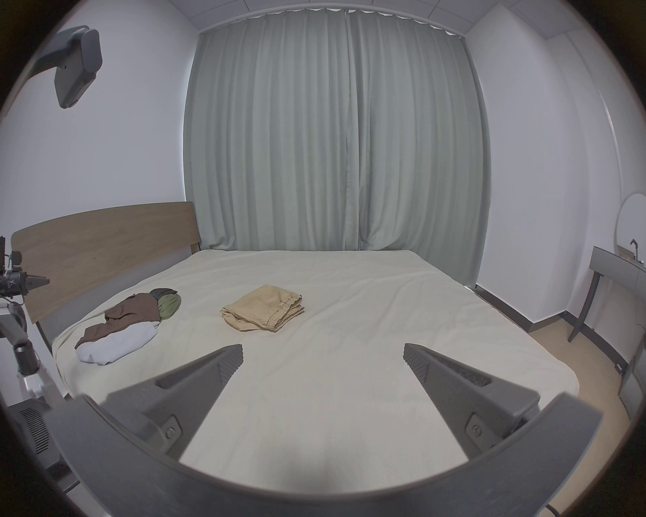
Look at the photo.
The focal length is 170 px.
How far is the spot at x=408, y=329 from where the picture was taken? Report lengths in metres. Roughly is fine. Digits only. 0.5
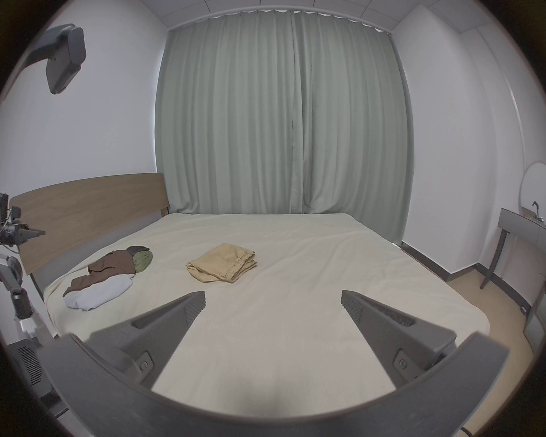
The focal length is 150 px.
How far is the spot at x=322, y=175 from where the picture was taken? Report lengths in metres. Roughly is fine. Digits only. 1.3
